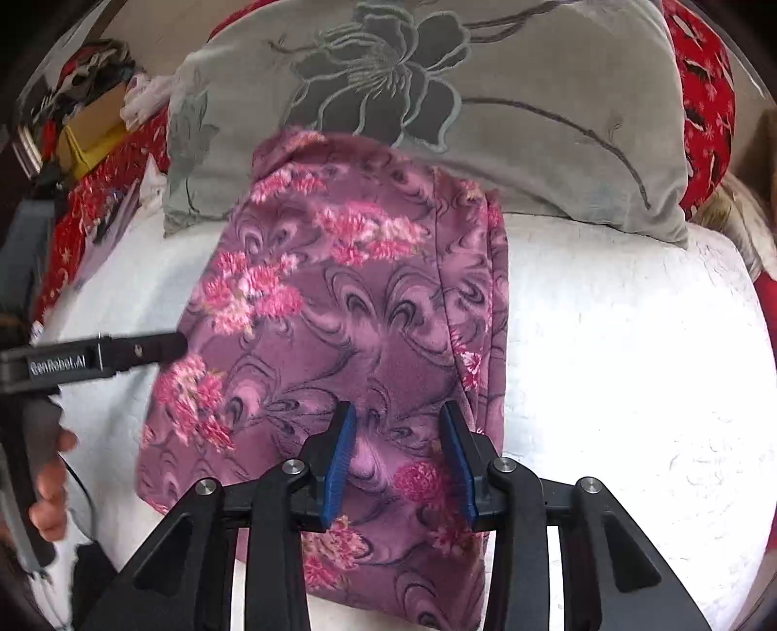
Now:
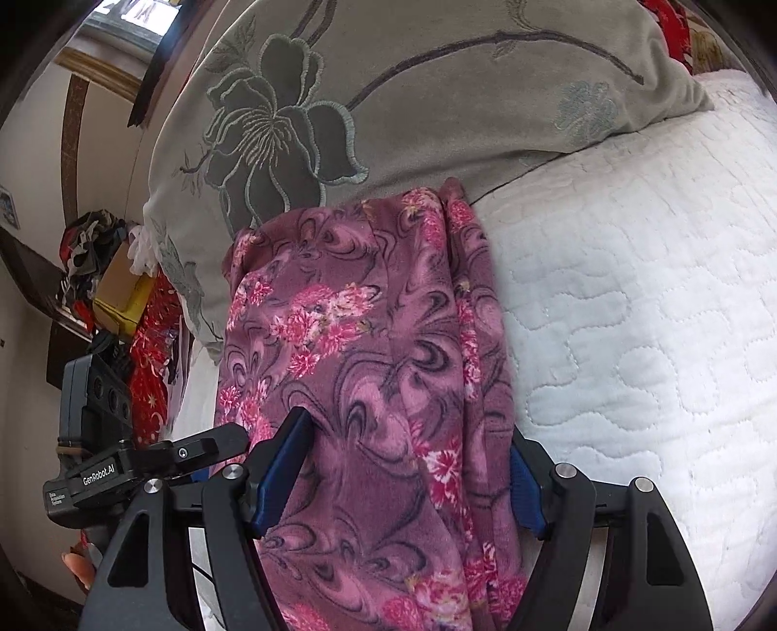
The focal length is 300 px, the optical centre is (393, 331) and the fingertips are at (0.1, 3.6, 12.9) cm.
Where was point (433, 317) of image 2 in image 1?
[478, 270]
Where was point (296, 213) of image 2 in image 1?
[374, 142]
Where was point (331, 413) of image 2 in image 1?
[379, 302]
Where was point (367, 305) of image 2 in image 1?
[420, 238]
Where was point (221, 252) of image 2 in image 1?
[257, 132]
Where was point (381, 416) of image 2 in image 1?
[428, 318]
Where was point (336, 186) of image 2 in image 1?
[413, 143]
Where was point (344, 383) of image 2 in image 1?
[398, 283]
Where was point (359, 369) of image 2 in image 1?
[412, 279]
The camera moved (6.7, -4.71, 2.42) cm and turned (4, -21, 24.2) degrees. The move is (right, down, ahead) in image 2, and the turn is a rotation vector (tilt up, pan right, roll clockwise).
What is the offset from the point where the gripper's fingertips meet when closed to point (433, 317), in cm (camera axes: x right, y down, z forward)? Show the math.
Same point in image 1: (478, 270)
Lens distortion: small
Without the rotation = (478, 270) rotated by (-4, 21, -24.2) degrees = (574, 223)
Shift in x = 574 − 433 = 141 px
Pixels from centre = 574 − 393 = 181 px
Depth = (focal length × move right − pixels from centre × move ahead) ÷ shift = (300 × 6.7 − 181 × 2.42) ÷ 141 = (2010 − 438.02) ÷ 141 = 1571.98 ÷ 141 = 11.1 cm
Right of the camera = (x − centre x) × depth ÷ focal length = (433 − 393) × 11.1 ÷ 300 = 1.5 cm
Down from the camera = (y − centre y) × depth ÷ focal length = (317 − 331) × 11.1 ÷ 300 = -0.5 cm
Offset = (right, down, depth) − fingertips = (1.5, -0.5, 11.1) − (0.1, 3.6, 12.9) = (1.4, -4.1, -1.8) cm
Between the fingers? no
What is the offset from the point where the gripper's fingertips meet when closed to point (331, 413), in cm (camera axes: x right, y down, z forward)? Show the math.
Same point in image 1: (379, 302)
Lens distortion: small
Without the rotation = (379, 302) rotated by (-4, 21, -24.2) degrees = (482, 307)
Shift in x = 482 − 331 = 151 px
Pixels from centre = 482 − 393 = 89 px
Depth = (focal length × move right − pixels from centre × move ahead) ÷ shift = (300 × 6.7 − 89 × 2.42) ÷ 151 = (2010 − 215.38) ÷ 151 = 1794.62 ÷ 151 = 11.9 cm
Right of the camera ≈ -2.6 cm
Down from the camera ≈ 3.4 cm
Offset = (right, down, depth) − fingertips = (-2.6, 3.4, 11.9) − (0.1, 3.6, 12.9) = (-2.7, -0.2, -1.0) cm
Between the fingers? maybe
